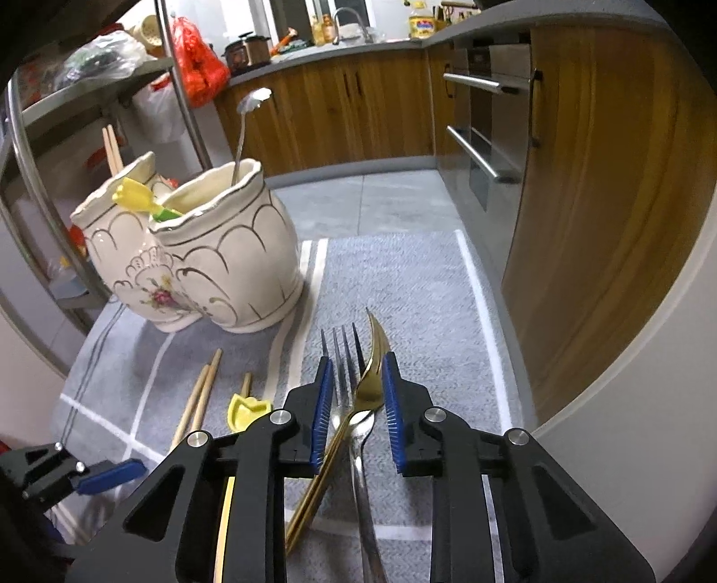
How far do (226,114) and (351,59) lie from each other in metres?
0.778

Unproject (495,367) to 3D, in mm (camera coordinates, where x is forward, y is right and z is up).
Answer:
(138, 76, -40)

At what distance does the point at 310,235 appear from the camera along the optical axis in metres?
1.195

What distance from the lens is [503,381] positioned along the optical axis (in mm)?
133

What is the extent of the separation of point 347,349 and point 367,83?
1.491 meters

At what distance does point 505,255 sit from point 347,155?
1.175 meters

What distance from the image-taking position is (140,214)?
13.2 centimetres

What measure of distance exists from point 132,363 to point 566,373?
583 millimetres

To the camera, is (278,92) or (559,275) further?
(278,92)

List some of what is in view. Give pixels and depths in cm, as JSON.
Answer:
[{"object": "gold fork", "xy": [373, 381], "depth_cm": 13.0}, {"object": "silver fork", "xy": [342, 408], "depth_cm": 13.9}]

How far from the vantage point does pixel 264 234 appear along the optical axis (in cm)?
14.6

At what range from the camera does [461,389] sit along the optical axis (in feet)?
0.440

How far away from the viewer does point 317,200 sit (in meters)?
1.422

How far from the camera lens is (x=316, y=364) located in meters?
0.160

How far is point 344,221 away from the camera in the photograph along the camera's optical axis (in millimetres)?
1228

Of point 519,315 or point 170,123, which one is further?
point 170,123

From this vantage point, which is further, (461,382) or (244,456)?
(461,382)

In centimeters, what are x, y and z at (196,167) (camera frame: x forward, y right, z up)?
(109.7, -81.5, 64.8)
